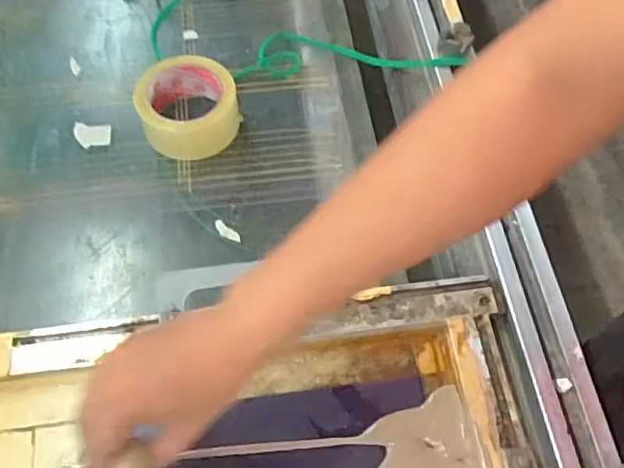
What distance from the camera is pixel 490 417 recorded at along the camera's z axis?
0.495m

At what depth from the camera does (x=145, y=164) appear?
0.634 metres

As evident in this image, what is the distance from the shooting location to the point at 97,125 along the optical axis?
2.143ft

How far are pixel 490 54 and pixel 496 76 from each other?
0.065 feet

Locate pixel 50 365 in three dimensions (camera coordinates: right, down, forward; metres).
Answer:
(-0.216, 0.108, 0.502)

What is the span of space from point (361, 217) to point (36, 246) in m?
0.385

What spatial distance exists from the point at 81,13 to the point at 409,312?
52.6 centimetres

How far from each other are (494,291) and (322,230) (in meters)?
0.254

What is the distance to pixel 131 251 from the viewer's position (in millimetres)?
585

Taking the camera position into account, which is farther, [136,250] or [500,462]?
[136,250]

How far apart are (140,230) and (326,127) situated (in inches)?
8.89

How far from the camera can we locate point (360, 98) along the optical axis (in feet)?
2.241

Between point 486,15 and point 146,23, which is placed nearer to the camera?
point 146,23

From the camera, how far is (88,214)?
0.603m

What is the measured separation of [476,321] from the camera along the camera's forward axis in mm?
537

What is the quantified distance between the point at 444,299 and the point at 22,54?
0.540 metres

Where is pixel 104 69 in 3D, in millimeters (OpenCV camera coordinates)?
(-236, -188, 694)

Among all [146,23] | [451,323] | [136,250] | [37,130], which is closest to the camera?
[451,323]

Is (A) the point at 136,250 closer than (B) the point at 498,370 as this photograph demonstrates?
No

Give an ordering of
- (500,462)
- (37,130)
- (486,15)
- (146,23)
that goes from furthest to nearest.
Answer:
(486,15)
(146,23)
(37,130)
(500,462)

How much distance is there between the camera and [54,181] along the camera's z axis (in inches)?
24.53

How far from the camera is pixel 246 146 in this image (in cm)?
64.5

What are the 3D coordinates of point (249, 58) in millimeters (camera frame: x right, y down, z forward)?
(-72, -201, 697)
